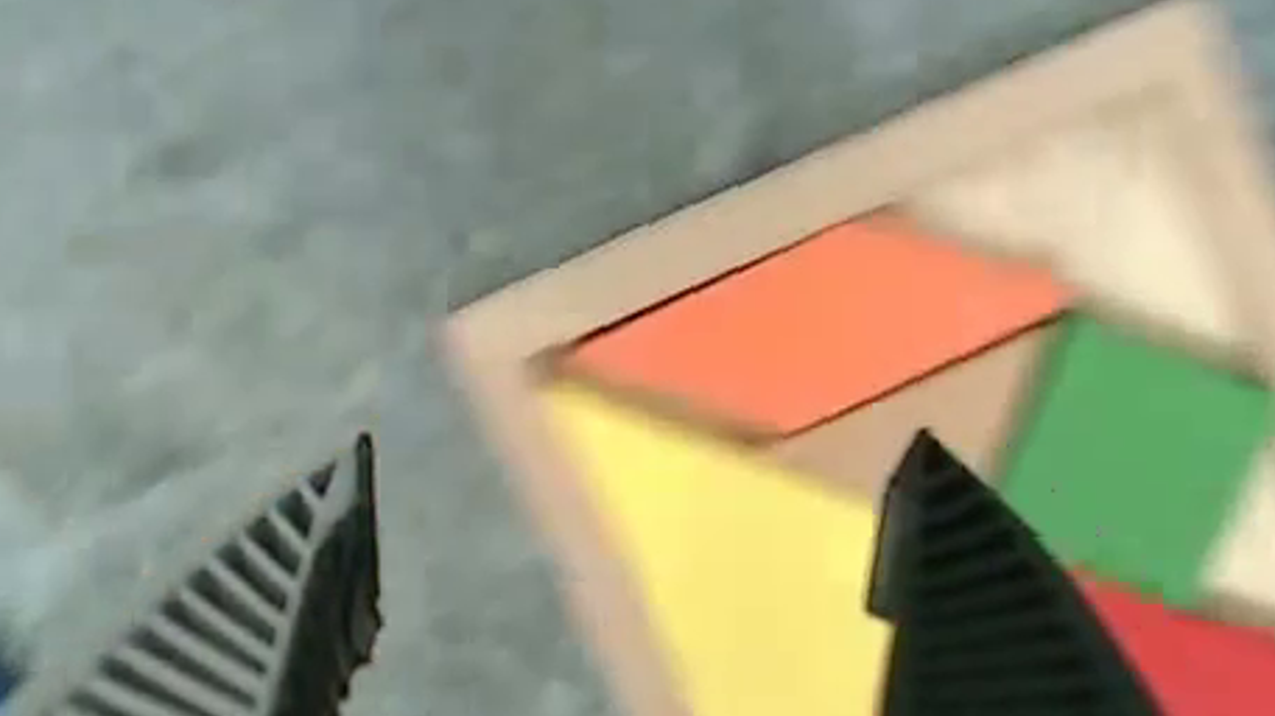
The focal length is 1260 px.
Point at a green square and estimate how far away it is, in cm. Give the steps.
Position in the image: (1139, 440)
Opposite edges: (1087, 569), (1178, 352)
Size in pixels = √((1178 - 1087)² + (569 - 352)²) = 235 px
True size ≈ 3.5 cm
Distance from the camera = focal length · true size / size in pixels = 1260 · 3.5 / 235 = 18.8 cm
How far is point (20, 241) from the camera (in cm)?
19.2
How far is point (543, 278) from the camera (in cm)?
18.6
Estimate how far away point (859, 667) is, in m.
0.192
